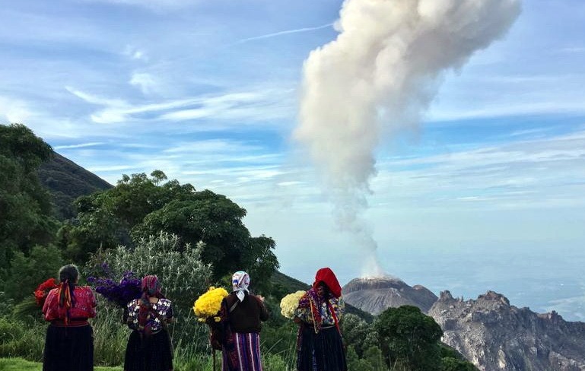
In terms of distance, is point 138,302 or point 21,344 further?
point 21,344

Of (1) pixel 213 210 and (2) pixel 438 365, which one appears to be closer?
(1) pixel 213 210

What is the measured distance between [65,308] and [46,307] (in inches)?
12.6

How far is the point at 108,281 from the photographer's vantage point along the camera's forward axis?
755 cm

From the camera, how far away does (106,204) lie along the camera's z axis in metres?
36.9

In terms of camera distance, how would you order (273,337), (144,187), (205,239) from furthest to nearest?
(144,187) → (205,239) → (273,337)

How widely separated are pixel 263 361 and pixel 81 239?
25621 millimetres

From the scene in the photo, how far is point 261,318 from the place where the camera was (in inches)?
297

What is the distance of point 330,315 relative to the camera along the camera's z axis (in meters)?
7.41

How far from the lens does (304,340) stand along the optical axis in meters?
7.45

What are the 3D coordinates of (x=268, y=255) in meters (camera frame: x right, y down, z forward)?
(-1.55, 4.48, 33.76)

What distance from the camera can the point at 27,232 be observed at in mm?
29595

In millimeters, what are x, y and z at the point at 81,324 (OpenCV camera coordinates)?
(-2884, 1906, 7307)

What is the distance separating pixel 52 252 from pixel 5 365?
46.7 feet

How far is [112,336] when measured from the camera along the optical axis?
1057 cm

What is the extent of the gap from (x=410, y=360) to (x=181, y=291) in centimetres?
2668

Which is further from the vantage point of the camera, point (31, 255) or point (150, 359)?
point (31, 255)

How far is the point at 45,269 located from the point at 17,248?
875 centimetres

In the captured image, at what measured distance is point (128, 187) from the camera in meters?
37.4

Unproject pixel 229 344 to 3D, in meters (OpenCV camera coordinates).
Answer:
(-0.88, 2.23, 7.36)

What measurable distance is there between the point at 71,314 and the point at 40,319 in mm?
7509

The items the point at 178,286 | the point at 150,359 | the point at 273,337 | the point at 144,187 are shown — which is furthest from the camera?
the point at 144,187

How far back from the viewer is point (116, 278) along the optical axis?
15.9 m
